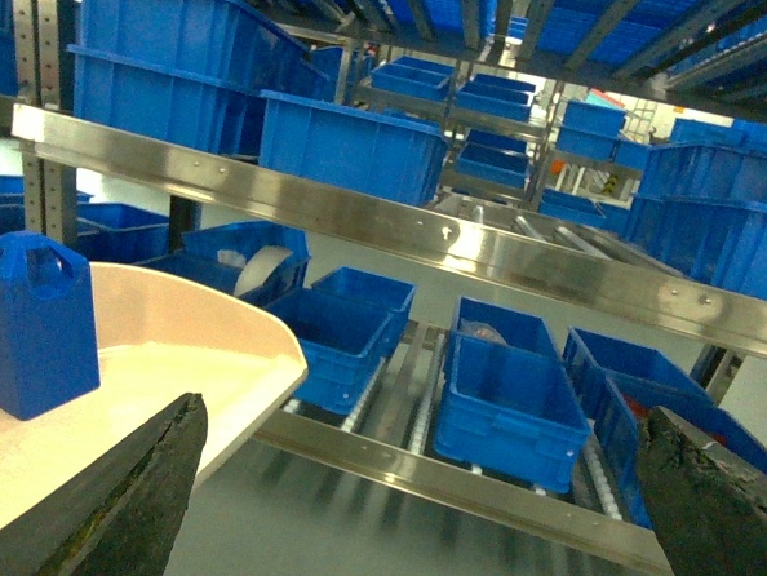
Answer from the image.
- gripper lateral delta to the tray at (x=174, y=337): 0.149 m to the left
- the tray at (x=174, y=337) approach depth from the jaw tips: 0.207 m
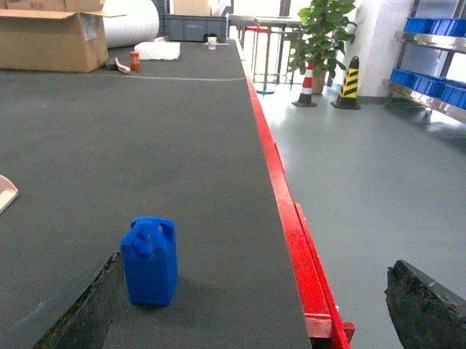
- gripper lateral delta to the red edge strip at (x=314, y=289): 0.098 m to the right
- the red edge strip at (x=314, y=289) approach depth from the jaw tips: 0.177 m
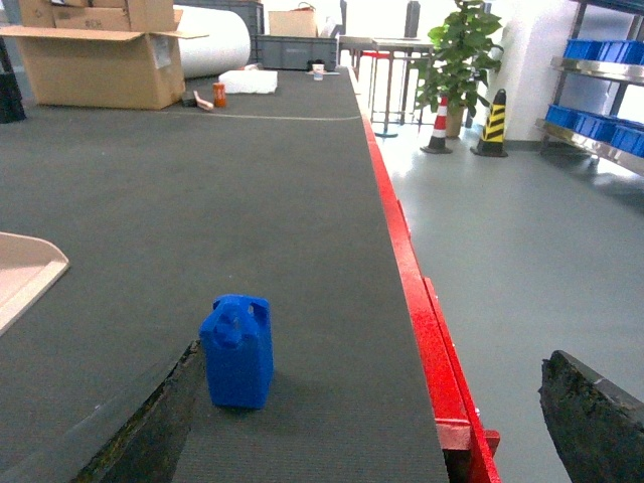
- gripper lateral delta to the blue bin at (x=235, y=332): 0.080 m to the left
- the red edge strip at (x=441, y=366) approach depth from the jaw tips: 0.204 m
